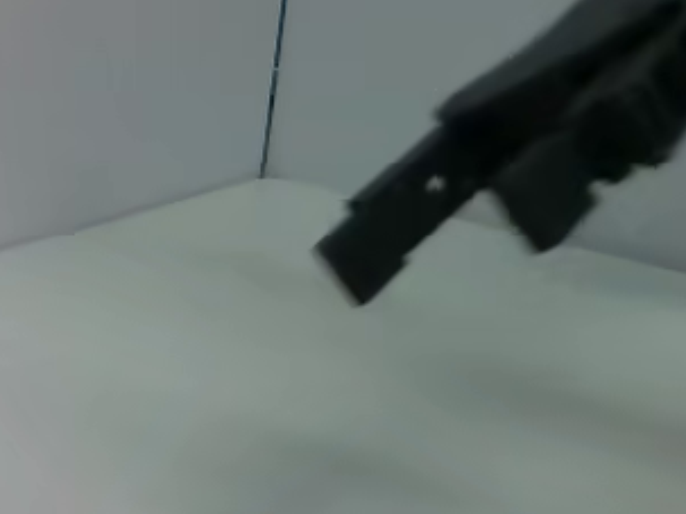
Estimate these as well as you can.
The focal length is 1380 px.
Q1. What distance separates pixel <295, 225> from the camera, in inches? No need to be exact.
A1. The camera is 35 inches from pixel <295, 225>.

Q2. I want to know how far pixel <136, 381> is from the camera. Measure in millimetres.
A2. Approximately 608 millimetres.

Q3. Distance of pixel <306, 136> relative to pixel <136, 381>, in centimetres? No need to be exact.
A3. Close to 43 centimetres.

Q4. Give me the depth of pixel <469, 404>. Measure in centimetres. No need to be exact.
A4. Somewhere near 64 centimetres.

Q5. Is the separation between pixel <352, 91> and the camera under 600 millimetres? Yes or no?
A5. No.

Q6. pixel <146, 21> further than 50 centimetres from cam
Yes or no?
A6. Yes.

